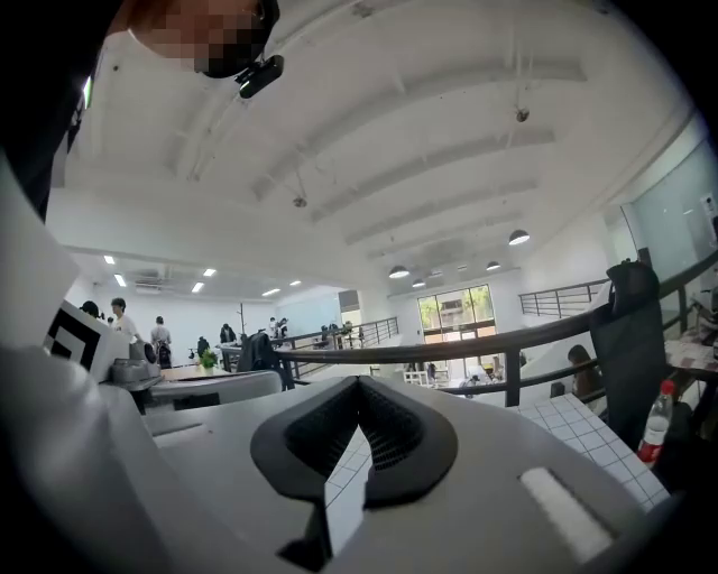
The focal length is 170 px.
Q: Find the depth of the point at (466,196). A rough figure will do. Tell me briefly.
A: Depth: 3.2 metres.
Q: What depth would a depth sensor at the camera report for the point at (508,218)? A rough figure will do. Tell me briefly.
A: Around 3.5 metres.
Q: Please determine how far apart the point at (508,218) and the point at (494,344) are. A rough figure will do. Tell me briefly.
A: It comes to 5.0 metres.
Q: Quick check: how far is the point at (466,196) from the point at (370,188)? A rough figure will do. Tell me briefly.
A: 2.2 metres
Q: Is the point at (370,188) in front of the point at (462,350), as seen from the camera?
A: No
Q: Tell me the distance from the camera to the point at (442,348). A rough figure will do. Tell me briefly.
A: The depth is 0.7 metres.
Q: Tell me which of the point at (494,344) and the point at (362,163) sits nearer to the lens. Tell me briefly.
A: Looks like the point at (494,344).
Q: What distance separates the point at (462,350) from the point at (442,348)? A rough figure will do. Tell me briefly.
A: Estimated: 0.1 metres.
